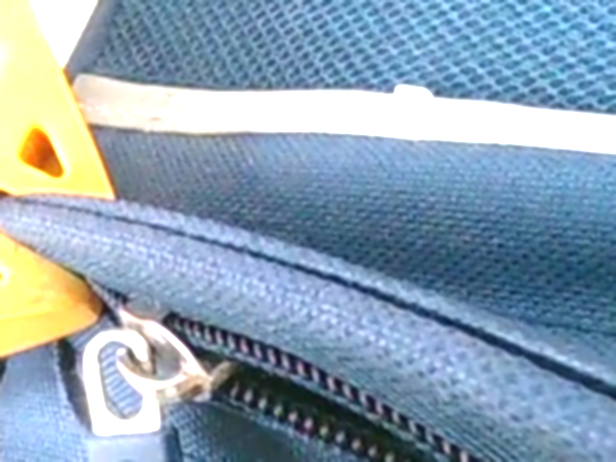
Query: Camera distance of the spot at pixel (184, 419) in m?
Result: 0.106 m
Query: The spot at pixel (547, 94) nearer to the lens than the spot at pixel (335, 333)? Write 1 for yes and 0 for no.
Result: 0
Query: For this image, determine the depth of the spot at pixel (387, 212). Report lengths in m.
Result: 0.105 m
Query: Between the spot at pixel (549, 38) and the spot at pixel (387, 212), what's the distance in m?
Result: 0.026 m
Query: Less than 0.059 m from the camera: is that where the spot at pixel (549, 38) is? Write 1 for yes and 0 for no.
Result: 0
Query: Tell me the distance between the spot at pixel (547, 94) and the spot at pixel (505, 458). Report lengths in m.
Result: 0.051 m
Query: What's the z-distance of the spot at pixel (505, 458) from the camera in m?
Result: 0.064 m
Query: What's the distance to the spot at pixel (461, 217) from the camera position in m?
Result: 0.100 m
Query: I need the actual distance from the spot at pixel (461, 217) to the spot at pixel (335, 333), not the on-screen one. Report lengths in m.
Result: 0.034 m
